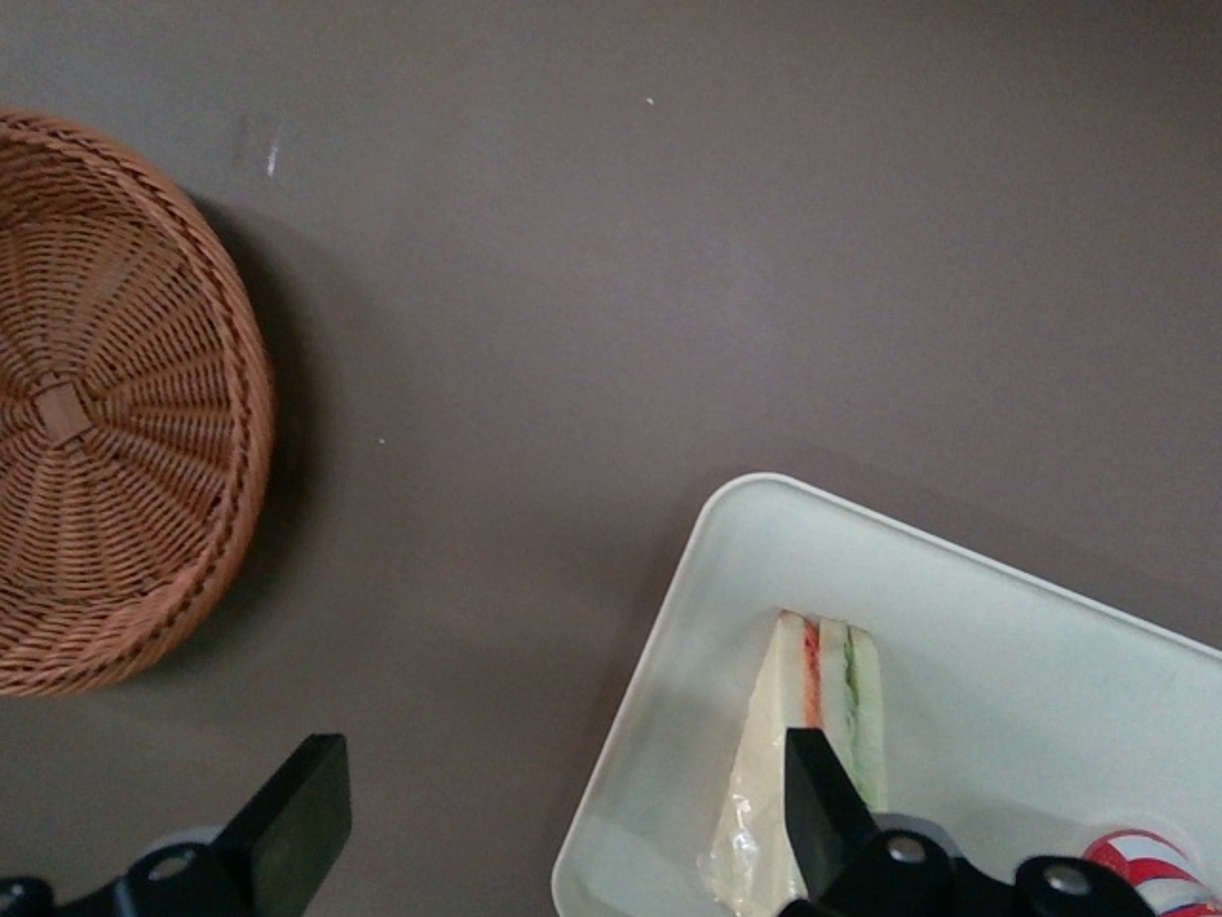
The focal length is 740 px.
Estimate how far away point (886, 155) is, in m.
0.349
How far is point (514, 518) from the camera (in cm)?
39.0
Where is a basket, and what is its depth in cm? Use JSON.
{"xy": [134, 362], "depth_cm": 40.2}
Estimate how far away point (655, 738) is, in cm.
38.1
